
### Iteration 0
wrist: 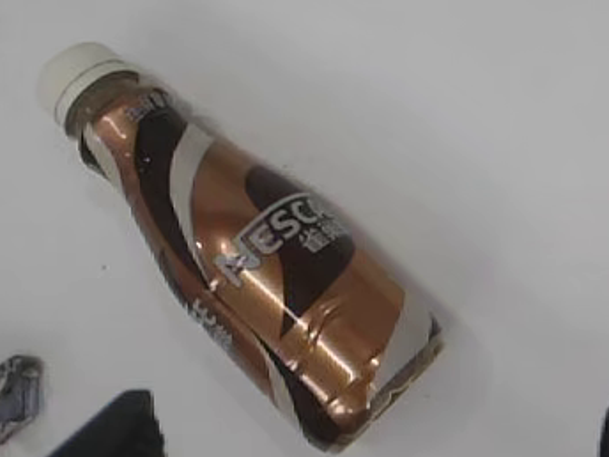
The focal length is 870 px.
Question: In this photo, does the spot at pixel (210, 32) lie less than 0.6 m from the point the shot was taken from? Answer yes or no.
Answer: yes

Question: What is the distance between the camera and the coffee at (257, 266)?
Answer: 0.270 m

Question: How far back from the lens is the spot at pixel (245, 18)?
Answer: 0.339 m

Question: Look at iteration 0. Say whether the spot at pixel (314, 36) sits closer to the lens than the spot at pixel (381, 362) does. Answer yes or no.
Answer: no

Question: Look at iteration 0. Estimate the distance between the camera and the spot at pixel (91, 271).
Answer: 0.340 m


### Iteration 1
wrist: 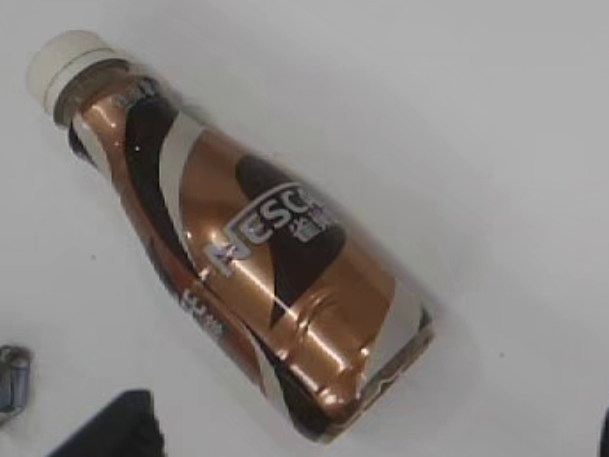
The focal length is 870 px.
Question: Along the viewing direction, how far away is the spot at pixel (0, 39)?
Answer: 0.354 m


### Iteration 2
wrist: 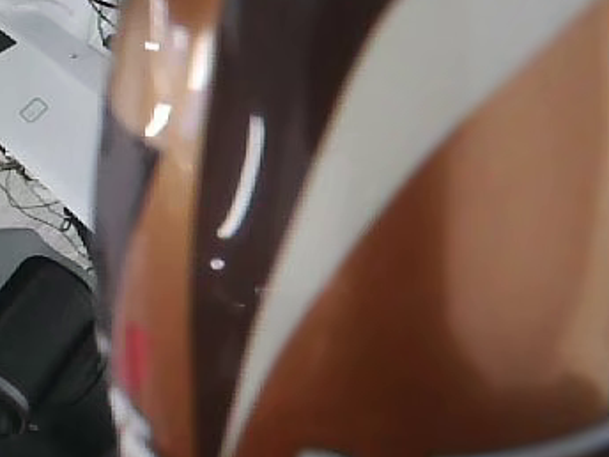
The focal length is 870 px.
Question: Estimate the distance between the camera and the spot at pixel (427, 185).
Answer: 0.058 m


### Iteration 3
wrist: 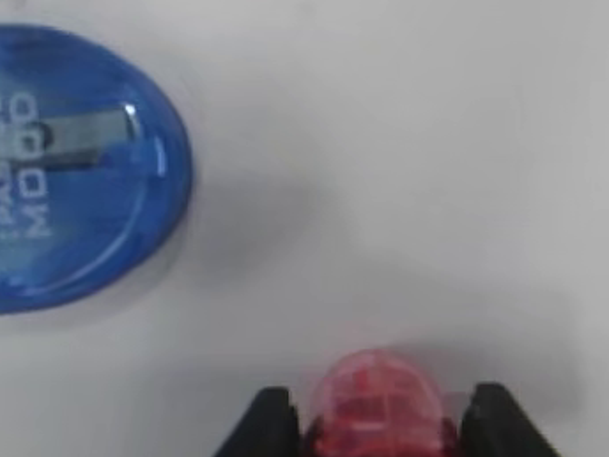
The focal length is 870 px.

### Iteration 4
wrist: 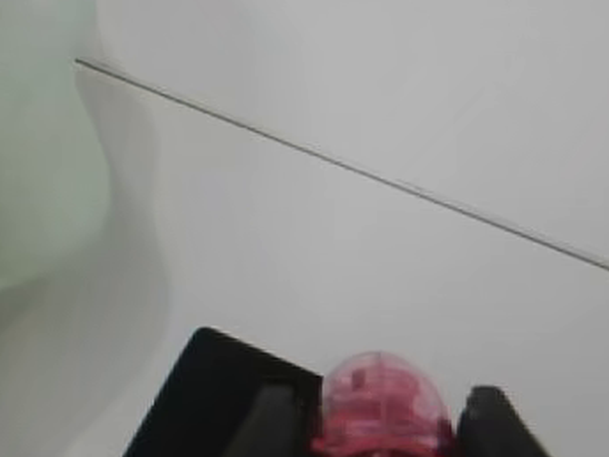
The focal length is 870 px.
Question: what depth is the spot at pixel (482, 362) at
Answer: 0.256 m

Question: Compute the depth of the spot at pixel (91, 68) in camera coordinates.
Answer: 0.307 m

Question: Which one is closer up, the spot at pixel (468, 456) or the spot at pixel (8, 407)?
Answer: the spot at pixel (468, 456)


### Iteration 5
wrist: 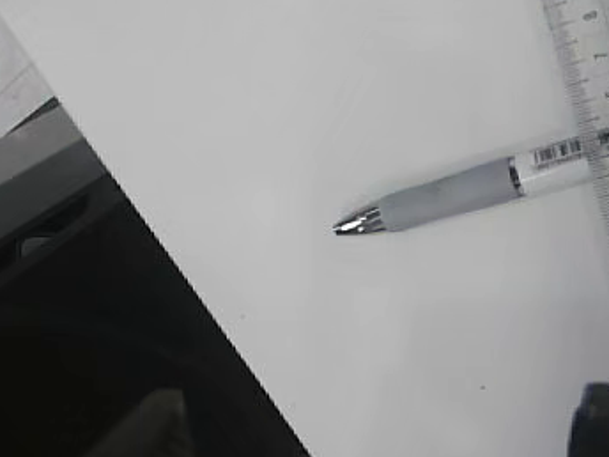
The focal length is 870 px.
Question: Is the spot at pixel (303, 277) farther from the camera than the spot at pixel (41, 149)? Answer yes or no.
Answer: no

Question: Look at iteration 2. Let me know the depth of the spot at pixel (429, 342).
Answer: 0.061 m

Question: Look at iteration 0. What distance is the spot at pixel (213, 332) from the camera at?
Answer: 0.282 m

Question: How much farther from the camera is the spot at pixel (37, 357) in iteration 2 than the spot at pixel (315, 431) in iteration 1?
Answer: 0.228 m

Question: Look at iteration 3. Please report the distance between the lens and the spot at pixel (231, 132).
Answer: 0.130 m

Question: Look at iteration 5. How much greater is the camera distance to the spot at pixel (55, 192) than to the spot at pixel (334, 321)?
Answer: 0.434 m

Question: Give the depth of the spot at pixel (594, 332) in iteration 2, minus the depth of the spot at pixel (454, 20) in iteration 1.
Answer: -0.259 m

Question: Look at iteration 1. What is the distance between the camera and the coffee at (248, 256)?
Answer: 0.270 m

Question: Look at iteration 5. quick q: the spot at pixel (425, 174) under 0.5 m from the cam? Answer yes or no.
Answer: yes

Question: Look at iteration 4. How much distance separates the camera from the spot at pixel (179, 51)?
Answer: 0.312 m

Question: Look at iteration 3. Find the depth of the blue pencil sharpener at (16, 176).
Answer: 0.113 m

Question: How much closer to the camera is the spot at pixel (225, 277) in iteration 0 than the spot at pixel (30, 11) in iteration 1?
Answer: 0.081 m

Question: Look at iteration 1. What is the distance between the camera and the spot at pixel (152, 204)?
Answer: 0.284 m

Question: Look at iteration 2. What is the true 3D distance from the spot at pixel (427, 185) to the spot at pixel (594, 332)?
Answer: 0.018 m

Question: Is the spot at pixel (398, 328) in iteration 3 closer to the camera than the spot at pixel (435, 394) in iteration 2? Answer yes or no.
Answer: no

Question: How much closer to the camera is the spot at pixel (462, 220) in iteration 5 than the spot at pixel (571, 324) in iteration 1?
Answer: 0.060 m

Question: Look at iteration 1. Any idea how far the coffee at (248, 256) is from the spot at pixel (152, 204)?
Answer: 0.038 m

